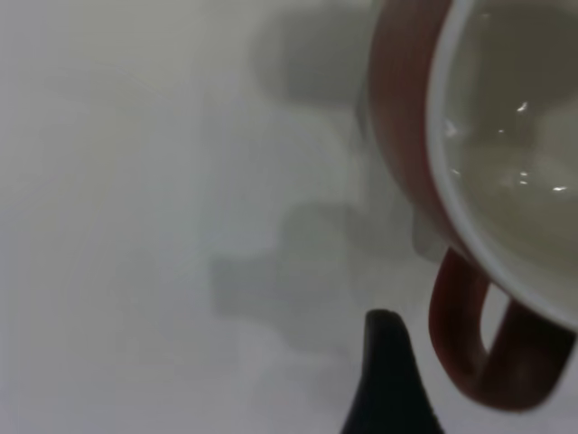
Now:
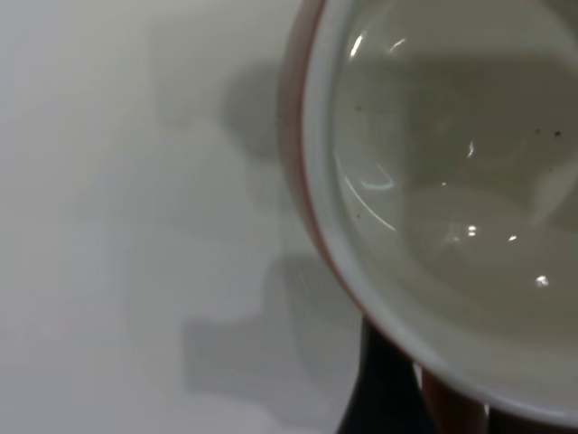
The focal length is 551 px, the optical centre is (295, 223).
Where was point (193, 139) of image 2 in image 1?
out of view
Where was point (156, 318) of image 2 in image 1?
out of view
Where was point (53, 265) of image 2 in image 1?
out of view
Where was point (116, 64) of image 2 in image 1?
out of view
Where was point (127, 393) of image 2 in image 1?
[216, 25]
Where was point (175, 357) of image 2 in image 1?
out of view
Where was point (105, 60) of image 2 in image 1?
out of view
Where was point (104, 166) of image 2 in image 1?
out of view
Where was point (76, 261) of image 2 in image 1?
out of view
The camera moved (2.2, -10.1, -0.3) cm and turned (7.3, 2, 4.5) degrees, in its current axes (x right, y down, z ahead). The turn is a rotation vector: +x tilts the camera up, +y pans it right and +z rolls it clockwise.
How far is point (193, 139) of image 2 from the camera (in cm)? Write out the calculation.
Match in image 1: out of view, so can't triangulate
Estimated depth ≈ 17.9 cm
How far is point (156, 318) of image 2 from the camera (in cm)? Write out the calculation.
Match in image 1: out of view, so can't triangulate
Estimated depth ≈ 19.2 cm
